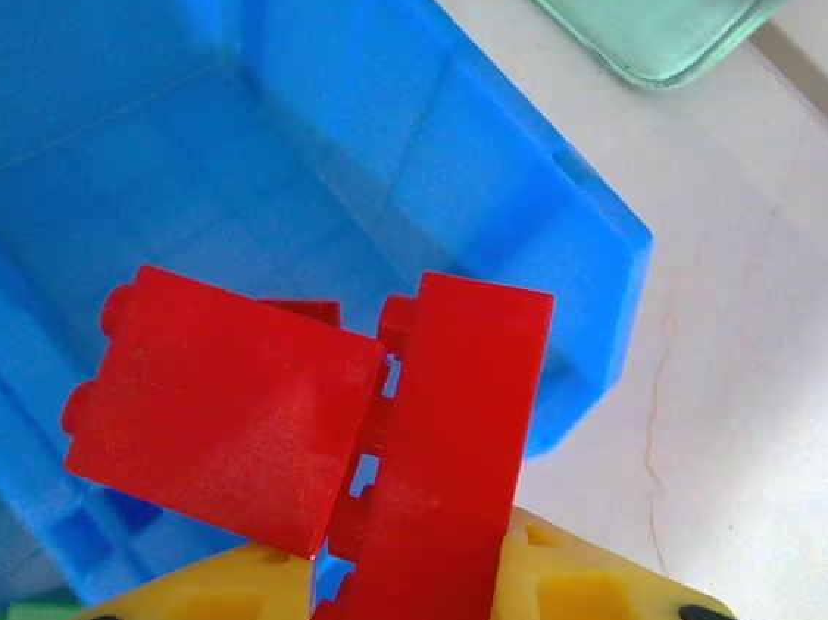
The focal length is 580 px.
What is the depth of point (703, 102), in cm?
35.4
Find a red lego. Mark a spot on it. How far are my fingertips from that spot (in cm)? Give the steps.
Where the fingertips would meet: at (397, 550), depth ≈ 9.4 cm
Red lego: at (221, 410), depth ≈ 7.7 cm
Ahead = object depth - fingertip depth = 7.7 - 9.4 = -1.7 cm
Right of the fingertips ≈ -2.4 cm
Down from the fingertips ≈ -2.5 cm
Distance = √(ahead² + right² + down²) = √((-1.7)² + (-2.4)² + (-2.5)²) = 3.9 cm
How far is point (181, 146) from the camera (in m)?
0.254
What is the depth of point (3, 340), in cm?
11.3
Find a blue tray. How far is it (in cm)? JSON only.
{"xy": [284, 141], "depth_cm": 26.7}
